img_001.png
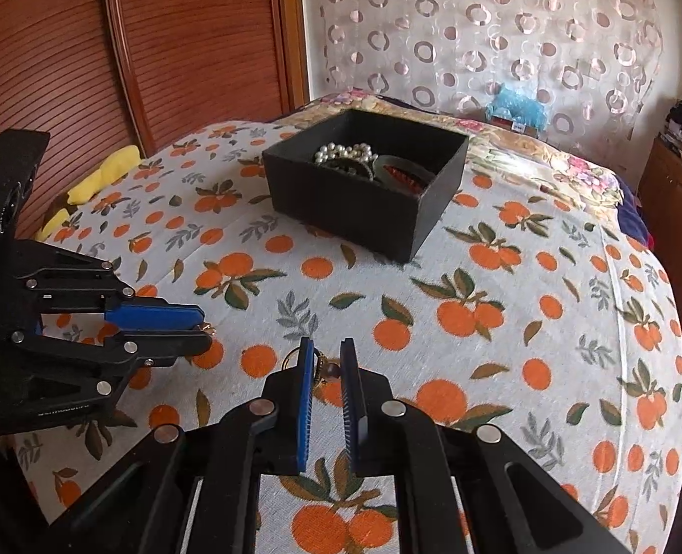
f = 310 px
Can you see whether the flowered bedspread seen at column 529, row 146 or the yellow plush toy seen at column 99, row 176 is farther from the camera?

The flowered bedspread

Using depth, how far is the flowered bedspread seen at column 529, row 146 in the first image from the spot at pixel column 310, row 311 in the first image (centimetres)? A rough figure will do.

125cm

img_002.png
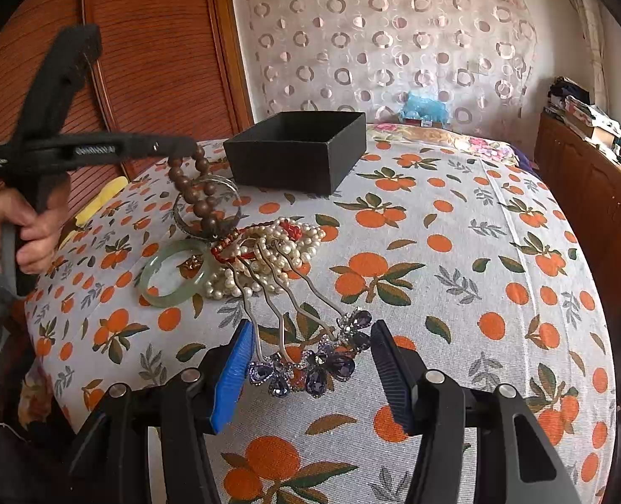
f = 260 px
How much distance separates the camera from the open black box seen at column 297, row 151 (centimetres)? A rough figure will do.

23cm

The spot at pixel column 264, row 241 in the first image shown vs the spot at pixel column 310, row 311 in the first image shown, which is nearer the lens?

The spot at pixel column 310, row 311 in the first image shown

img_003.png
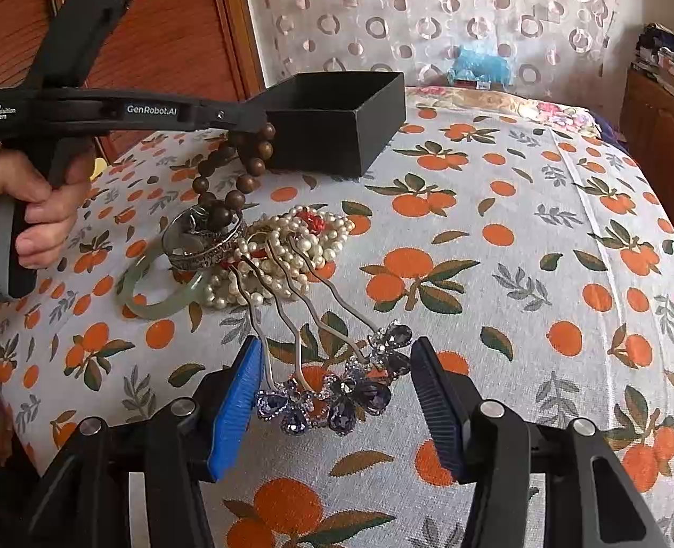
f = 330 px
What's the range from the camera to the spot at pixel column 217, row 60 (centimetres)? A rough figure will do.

105cm

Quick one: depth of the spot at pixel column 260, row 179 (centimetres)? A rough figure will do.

27cm

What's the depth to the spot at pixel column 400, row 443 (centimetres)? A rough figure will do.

12cm

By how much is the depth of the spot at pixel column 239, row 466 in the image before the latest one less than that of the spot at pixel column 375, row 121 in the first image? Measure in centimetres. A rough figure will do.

18cm

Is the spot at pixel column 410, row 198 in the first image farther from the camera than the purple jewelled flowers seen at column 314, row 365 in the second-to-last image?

Yep

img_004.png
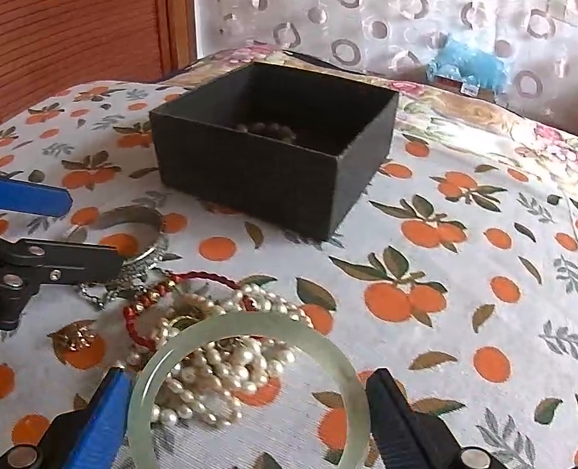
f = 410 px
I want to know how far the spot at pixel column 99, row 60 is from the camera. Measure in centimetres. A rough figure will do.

102cm

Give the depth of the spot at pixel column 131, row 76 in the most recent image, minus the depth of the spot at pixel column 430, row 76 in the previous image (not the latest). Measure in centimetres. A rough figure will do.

-56cm

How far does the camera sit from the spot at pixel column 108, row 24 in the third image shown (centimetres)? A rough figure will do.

9cm

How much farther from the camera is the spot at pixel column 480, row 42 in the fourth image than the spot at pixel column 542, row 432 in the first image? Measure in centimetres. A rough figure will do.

155cm

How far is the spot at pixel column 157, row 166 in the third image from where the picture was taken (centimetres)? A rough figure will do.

34cm

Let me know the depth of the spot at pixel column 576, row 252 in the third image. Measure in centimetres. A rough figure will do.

17cm

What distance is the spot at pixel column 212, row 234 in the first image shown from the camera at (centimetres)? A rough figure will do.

24cm

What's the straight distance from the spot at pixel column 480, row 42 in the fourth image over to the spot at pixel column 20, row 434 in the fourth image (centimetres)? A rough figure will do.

213cm

